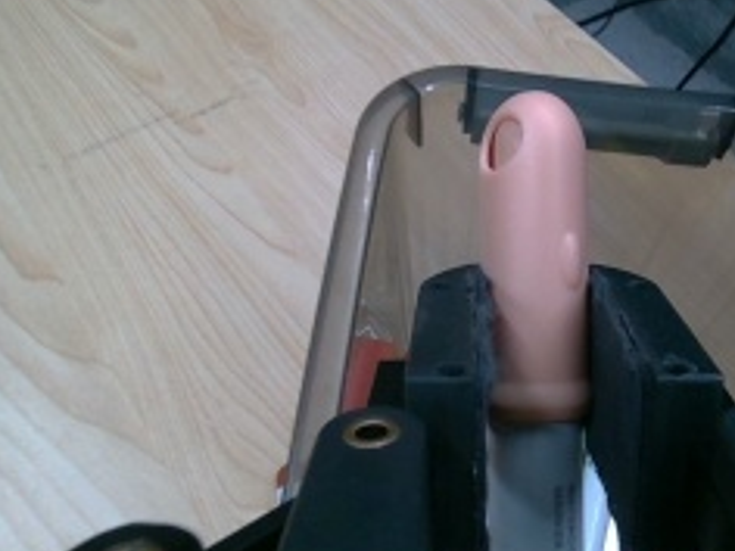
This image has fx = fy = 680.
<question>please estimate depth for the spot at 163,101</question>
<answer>around 0.403 m</answer>
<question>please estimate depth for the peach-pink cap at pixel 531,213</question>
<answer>around 0.100 m</answer>
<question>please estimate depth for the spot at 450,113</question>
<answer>around 0.233 m</answer>
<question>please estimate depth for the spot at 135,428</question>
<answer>around 0.302 m</answer>
